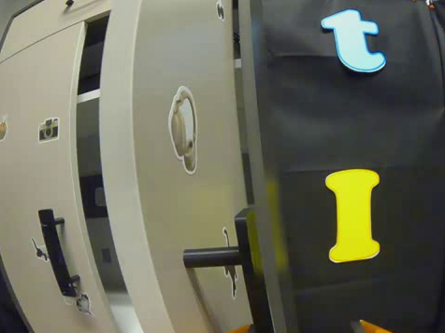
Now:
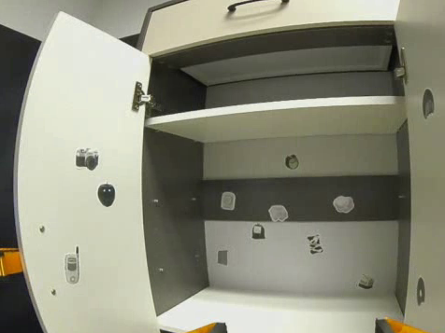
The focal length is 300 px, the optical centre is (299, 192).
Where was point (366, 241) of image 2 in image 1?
hidden
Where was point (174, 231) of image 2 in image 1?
hidden
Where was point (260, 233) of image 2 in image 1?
hidden
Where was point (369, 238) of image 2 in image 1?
hidden
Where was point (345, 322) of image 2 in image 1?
hidden
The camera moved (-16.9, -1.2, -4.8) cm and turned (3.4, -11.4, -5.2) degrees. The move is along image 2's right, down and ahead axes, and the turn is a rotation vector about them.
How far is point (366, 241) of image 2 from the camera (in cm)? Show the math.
In image 1: hidden, so can't triangulate
Depth ≈ 69.9 cm
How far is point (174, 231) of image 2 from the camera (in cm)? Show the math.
In image 1: hidden, so can't triangulate
Depth ≈ 61.0 cm
